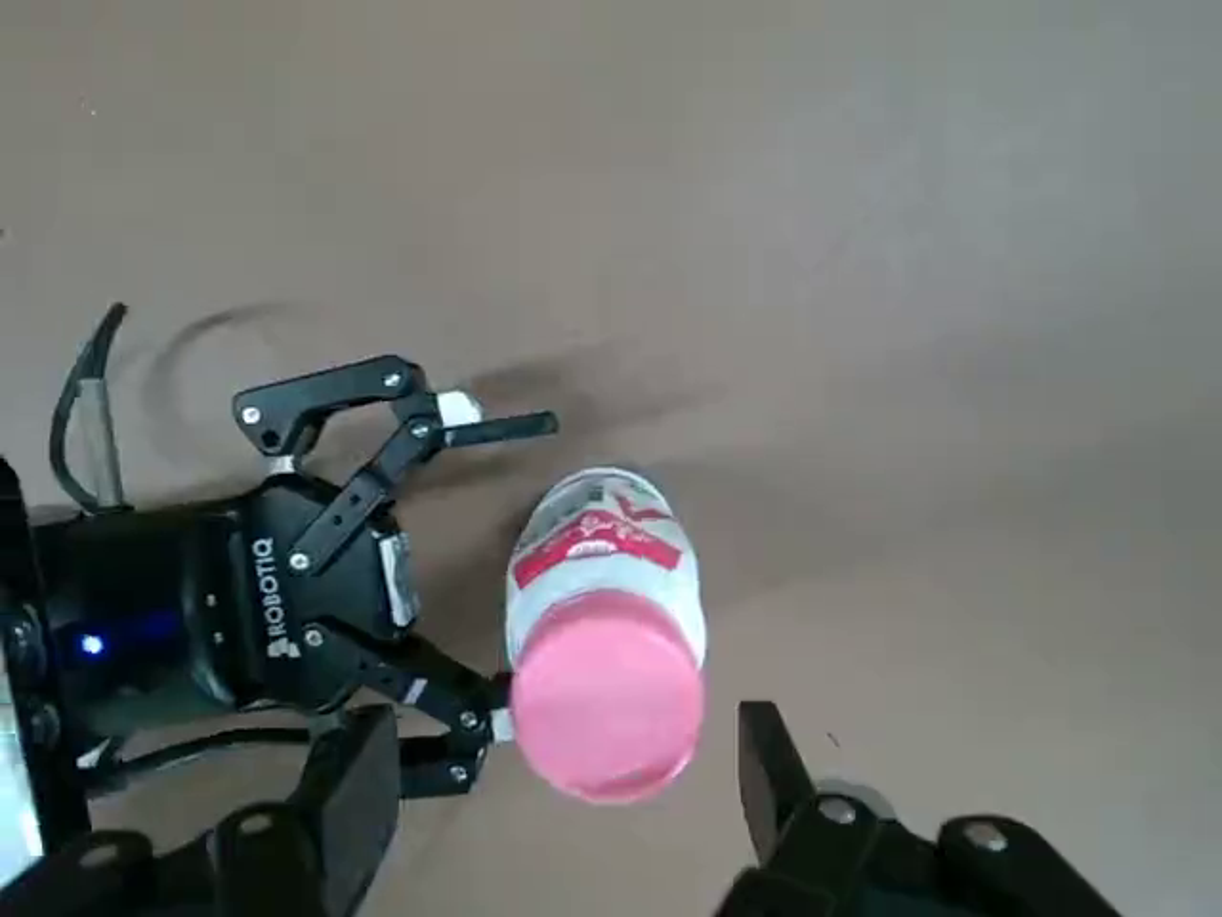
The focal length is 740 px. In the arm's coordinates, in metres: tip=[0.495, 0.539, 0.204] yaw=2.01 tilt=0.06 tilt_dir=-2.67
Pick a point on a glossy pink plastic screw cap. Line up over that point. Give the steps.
Glossy pink plastic screw cap: at (611, 698)
Spot straight below the gripper: (573, 720)
Error right in the image ≈ 0.008 m
Error up in the image ≈ 0.010 m
Image right, in the arm's axes = (cos(yaw), sin(yaw)) = (cos(2.01), sin(2.01)) = (-0.425, 0.905)
Image up, in the arm's axes = (-sin(yaw), cos(yaw)) = (-0.905, -0.425)
Move = error right * image right + error up * image up = 0.008 * (-0.425, 0.905) + 0.010 * (-0.905, -0.425) = (-0.012, 0.003) m
Goal = tip + move = (0.495, 0.539) + (-0.012, 0.003) = (0.483, 0.542) m
Length of the move = sqrt((-0.012)^2 + 0.003^2) = 0.012 m
Lined up already (within 0.02 m)? 0.012 < 0.02, so yes
